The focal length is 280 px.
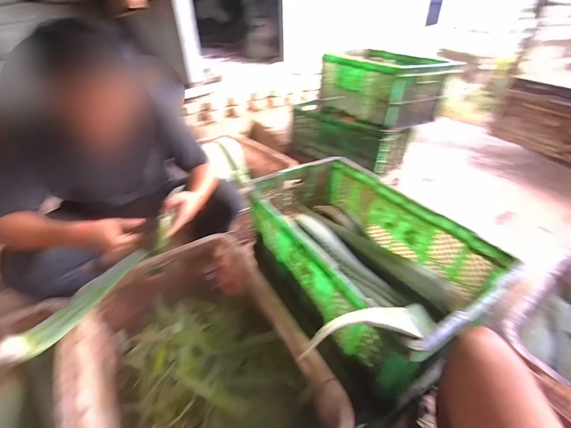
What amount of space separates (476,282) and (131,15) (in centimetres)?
246.4

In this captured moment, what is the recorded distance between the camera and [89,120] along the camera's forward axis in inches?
31.85

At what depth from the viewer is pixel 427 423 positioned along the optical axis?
2.621ft

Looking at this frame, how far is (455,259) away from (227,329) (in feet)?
2.651

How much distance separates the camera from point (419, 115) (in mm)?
1391

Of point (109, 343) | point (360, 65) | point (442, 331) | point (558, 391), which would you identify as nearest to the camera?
point (442, 331)

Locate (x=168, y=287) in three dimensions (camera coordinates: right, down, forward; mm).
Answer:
(-433, 273, 1056)

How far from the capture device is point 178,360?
2.233ft

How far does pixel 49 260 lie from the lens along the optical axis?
84.1 cm

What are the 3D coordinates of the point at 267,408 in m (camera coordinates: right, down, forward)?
(-0.041, 0.455, 0.675)

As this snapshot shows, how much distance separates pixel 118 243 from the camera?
73.1 centimetres

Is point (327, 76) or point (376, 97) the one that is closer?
point (376, 97)

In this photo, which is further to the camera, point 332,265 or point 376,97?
point 376,97

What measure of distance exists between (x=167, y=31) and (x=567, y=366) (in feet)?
8.188

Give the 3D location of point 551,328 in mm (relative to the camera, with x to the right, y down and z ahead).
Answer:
(787, 337, 858)

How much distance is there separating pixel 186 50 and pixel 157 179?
142.9cm

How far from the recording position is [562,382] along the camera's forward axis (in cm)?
64.8

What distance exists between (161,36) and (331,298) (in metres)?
2.047

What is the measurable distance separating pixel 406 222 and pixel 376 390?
0.475 m

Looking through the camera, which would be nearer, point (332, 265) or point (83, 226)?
point (332, 265)

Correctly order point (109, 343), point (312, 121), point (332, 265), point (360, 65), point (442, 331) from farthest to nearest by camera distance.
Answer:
point (312, 121) > point (360, 65) > point (109, 343) > point (332, 265) > point (442, 331)

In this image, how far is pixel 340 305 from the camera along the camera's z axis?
650 mm

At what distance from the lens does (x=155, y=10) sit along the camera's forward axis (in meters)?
1.881
